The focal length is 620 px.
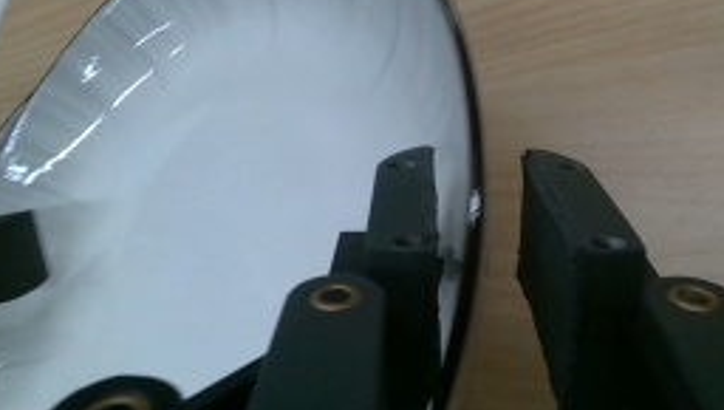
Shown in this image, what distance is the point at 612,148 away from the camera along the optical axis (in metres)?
0.150

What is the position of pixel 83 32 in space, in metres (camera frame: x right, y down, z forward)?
(-0.088, -0.055, 0.201)

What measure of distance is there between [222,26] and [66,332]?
10.5cm

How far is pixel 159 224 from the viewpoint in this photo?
196 millimetres

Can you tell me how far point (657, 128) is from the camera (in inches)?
5.75

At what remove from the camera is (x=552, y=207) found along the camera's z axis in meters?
0.082

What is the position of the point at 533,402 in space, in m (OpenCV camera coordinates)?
(0.040, 0.046, 0.141)

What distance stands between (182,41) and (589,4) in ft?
0.406

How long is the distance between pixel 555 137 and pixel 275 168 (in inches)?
3.08

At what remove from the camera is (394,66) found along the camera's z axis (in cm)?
14.5

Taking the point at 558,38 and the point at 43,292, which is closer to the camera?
the point at 558,38

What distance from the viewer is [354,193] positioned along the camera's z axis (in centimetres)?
16.1

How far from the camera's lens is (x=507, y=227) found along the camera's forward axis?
15.8cm

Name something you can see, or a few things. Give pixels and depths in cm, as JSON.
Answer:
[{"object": "plate", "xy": [224, 151], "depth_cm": 18.8}]

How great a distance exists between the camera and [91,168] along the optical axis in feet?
0.681

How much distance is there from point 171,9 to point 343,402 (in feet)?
0.549

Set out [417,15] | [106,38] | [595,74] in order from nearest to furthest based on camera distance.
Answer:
[417,15]
[595,74]
[106,38]

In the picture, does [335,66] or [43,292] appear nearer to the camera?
[335,66]
